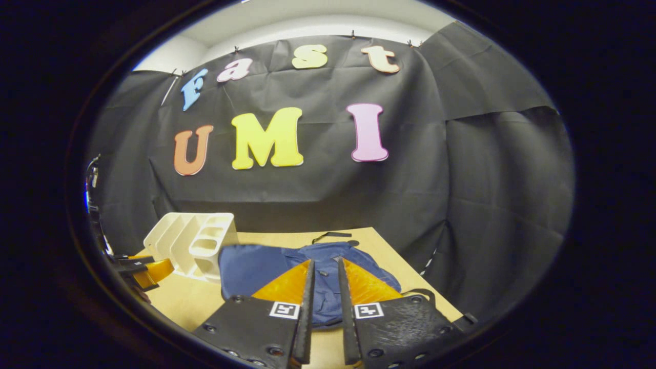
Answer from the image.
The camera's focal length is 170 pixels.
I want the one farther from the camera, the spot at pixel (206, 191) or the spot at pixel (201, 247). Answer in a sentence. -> The spot at pixel (206, 191) lies farther out.
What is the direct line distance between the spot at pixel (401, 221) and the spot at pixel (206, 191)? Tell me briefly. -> Close to 101.6 cm.
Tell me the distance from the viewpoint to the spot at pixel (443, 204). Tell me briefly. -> 65.8 cm from the camera.
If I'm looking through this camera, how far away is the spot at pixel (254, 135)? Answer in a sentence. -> The spot at pixel (254, 135) sits about 68.5 cm away.
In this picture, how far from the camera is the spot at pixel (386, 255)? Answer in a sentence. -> I'd say 54.3 cm.
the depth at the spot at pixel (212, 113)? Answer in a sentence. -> Its depth is about 64.4 cm.
